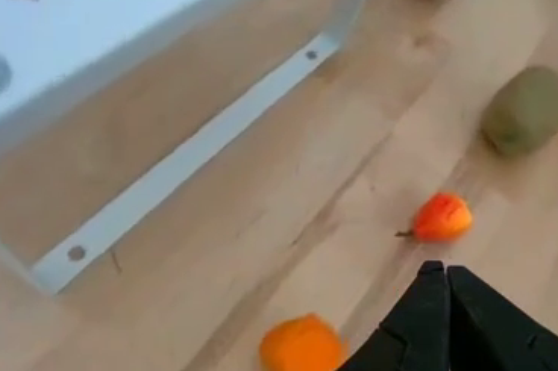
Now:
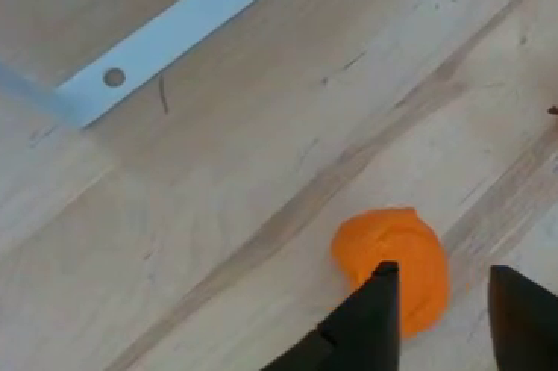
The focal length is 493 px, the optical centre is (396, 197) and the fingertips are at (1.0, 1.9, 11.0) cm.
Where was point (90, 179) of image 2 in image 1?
[61, 334]
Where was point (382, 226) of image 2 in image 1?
[295, 329]
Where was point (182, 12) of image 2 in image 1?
[127, 199]
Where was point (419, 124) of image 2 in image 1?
[309, 255]
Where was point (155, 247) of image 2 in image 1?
out of view
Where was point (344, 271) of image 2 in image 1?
[270, 370]
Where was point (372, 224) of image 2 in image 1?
[287, 330]
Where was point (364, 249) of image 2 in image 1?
[284, 349]
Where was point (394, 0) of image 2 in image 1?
[282, 173]
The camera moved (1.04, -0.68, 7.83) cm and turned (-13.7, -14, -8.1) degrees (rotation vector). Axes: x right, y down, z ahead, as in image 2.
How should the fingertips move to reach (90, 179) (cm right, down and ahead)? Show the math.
Same point in image 1: (61, 334)
Lens distortion: small
Corrected for the turn = (61, 334) rotated by (13.7, 14, 8.1) degrees = (215, 170)
Parallax in x = 215 − 90 = 125 px
Pixels from centre = 215 − 396 = -181 px
Depth = (focal length × move right − pixels from centre × move ahead) / parallax = (493 × 1.04 − (-181) × 7.83) / 125 = (512.72 − (-1417.23)) / 125 = 1929.95 / 125 = 15.4 cm
Right of the camera = (x − centre x) × depth / focal length = (90 − 396) × 15.4 / 493 = -9.6 cm
Down from the camera = (y − centre y) × depth / focal length = (179 − 197) × 15.4 / 493 = -0.6 cm
Offset = (right, down, depth) − fingertips = (-9.6, -0.6, 15.4) − (1.0, 1.9, 11.0) = (-10.6, -2.5, 4.4) cm
Would the fingertips close on that exact spot? no
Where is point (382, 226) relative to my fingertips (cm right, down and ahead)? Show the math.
Same point in image 1: (295, 329)
Lens distortion: small
Corrected for the turn = (295, 329) rotated by (13.7, 14, 8.1) degrees = (410, 200)
Parallax in x = 410 − 382 = 28 px
Pixels from centre = 410 − 396 = 14 px
Depth = (focal length × move right − pixels from centre × move ahead) / parallax = (493 × 1.04 − 14 × 7.83) / 28 = (512.72 − 109.62) / 28 = 403.1 / 28 = 14.4 cm
Right of the camera = (x − centre x) × depth / focal length = (382 − 396) × 14.4 / 493 = -0.4 cm
Down from the camera = (y − centre y) × depth / focal length = (226 − 197) × 14.4 / 493 = 0.8 cm
Offset = (right, down, depth) − fingertips = (-0.4, 0.8, 14.4) − (1.0, 1.9, 11.0) = (-1.4, -1.1, 3.4) cm
Would the fingertips close on that exact spot? no
